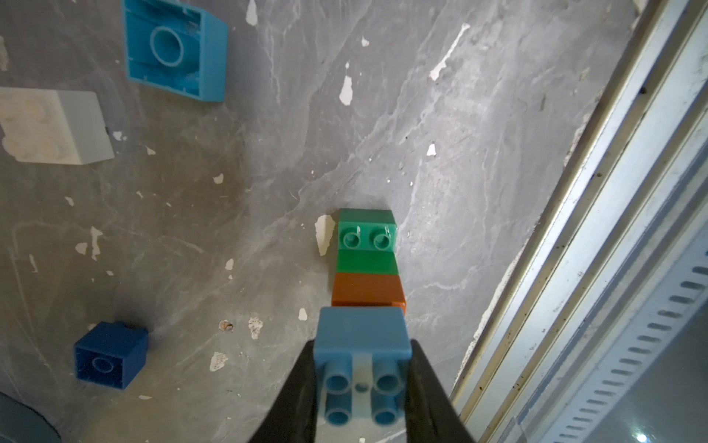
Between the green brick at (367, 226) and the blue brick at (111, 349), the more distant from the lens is the blue brick.
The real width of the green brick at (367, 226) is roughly 2.2 cm.
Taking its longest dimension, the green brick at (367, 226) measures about 3.1 cm.
